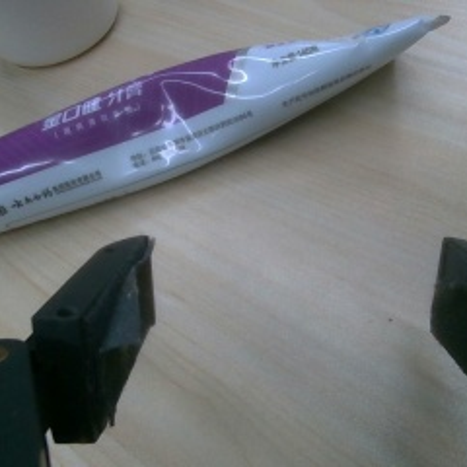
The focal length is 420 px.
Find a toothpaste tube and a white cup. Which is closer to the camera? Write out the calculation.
Toothpaste tube: pixel (158, 125), depth ~ 14.8 cm
White cup: pixel (37, 34), depth ~ 19.4 cm
Comparison: 14.8 < 19.4
Closer: toothpaste tube
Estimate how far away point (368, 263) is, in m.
0.134
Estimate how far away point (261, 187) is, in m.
0.154
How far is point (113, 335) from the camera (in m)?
0.073
